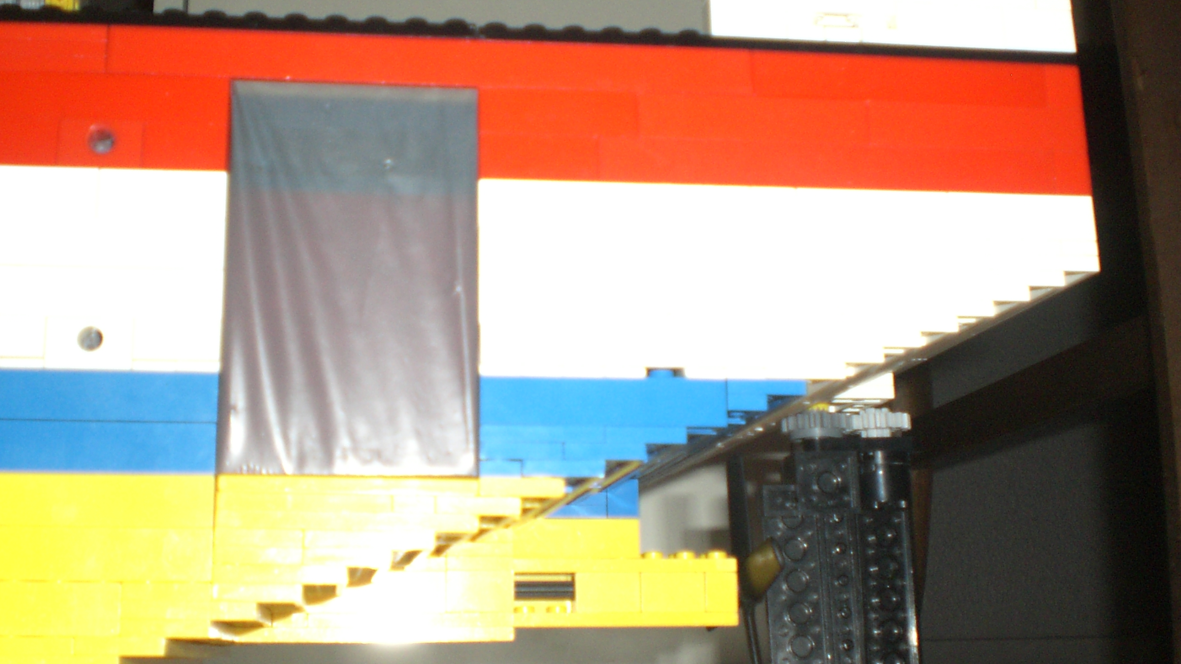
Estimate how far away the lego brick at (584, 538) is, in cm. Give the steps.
Endpoints: (513, 540), (639, 540)
True size ≈ 3.1 cm
Apparent size = 639 − 513 = 126 px
Focal length ≈ 1500 px
Depth = focal length × true size / apparent size = 1500 × 3.1 / 126 = 36.9 cm
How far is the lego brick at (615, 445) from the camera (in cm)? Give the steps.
Endpoints: (563, 442), (685, 441)
True size ≈ 2.4 cm
Apparent size = √((685 − 563)² + (442 − 441)²) = 122 px
Depth = focal length × true size / apparent size = 1500 × 2.4 / 122 = 29.5 cm
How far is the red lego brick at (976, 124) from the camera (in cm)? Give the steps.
Endpoints: (868, 124), (1084, 130)
True size ≈ 4.5 cm
Apparent size = √((1084 − 868)² + (130 − 124)²) = 216 px
Depth = focal length × true size / apparent size = 1500 × 4.5 / 216 = 31.2 cm
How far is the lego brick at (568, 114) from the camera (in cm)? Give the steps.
Endpoints: (478, 111), (638, 113)
True size ≈ 3.2 cm
Apparent size = √((638 − 478)² + (113 − 111)²) = 160 px
Depth = focal length × true size / apparent size = 1500 × 3.2 / 160 = 30.0 cm
